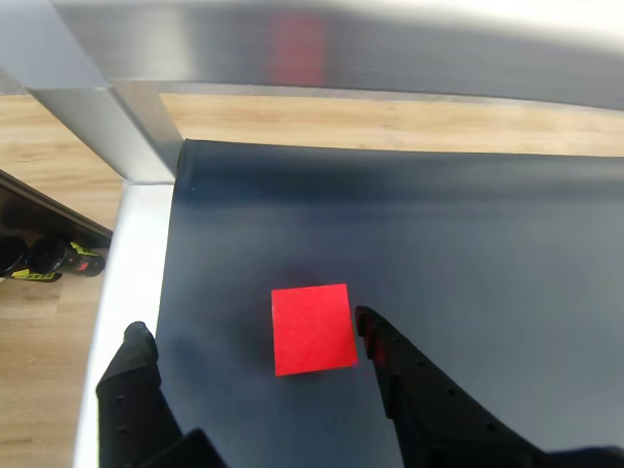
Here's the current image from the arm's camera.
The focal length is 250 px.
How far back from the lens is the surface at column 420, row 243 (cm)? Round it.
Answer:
I'd say 18 centimeters.
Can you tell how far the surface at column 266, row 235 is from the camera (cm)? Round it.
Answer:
The camera is 18 centimeters from the surface at column 266, row 235.
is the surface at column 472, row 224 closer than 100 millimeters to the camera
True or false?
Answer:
false
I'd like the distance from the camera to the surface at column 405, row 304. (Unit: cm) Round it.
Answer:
It's 17 centimeters away.
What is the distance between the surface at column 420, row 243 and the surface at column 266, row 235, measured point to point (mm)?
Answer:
Estimated: 111 millimeters.
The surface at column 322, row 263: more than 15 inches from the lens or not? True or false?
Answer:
false
